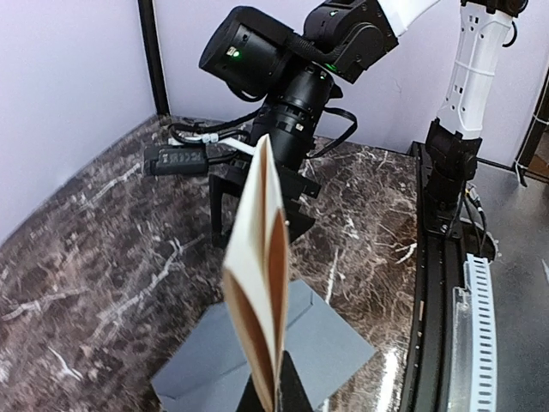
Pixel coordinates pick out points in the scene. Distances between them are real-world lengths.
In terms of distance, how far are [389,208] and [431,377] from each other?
0.431m

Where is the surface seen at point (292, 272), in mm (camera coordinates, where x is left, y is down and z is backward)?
(-32, 86, -380)

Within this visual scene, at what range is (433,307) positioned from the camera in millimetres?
324

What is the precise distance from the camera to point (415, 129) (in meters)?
0.620

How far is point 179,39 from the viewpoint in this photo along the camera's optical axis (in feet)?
2.285

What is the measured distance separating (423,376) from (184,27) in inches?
33.19

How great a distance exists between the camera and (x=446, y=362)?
26.5cm

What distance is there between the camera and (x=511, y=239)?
0.393m

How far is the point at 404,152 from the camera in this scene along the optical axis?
2.193 feet

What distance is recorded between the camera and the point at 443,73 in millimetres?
510

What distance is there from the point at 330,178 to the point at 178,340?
37.3 cm

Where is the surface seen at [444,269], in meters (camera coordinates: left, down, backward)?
(-0.258, 0.090, -0.369)

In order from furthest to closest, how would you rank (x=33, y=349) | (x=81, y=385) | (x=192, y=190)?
(x=192, y=190) > (x=33, y=349) > (x=81, y=385)

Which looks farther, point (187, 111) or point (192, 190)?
point (187, 111)

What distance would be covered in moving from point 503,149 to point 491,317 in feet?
1.540

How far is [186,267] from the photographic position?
15.31 inches

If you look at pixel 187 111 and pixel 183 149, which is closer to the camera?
pixel 183 149

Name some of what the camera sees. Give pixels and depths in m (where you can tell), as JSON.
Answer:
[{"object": "black rail", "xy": [433, 283], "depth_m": 0.350}, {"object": "letter", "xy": [261, 249]}]
